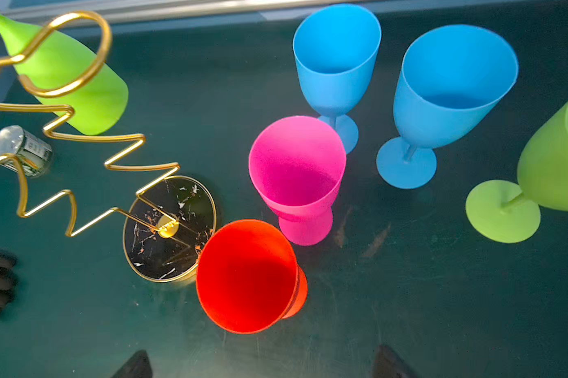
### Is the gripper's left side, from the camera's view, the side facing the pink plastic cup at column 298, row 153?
No

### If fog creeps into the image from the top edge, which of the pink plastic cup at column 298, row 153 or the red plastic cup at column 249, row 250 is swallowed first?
The pink plastic cup

